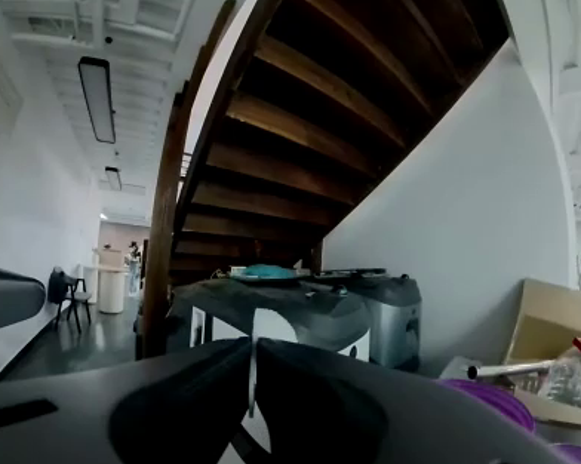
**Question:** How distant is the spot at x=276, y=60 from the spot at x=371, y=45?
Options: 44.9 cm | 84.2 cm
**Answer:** 44.9 cm

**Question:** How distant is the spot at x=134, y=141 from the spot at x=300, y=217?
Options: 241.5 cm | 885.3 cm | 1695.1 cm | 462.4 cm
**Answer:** 241.5 cm

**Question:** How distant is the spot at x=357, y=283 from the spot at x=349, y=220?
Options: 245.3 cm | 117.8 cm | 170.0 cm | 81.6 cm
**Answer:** 81.6 cm

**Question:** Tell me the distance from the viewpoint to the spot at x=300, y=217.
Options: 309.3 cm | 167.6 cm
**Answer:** 167.6 cm

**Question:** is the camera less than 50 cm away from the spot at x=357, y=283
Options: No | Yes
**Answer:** No

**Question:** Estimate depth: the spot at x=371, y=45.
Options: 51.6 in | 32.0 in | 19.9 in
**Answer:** 32.0 in

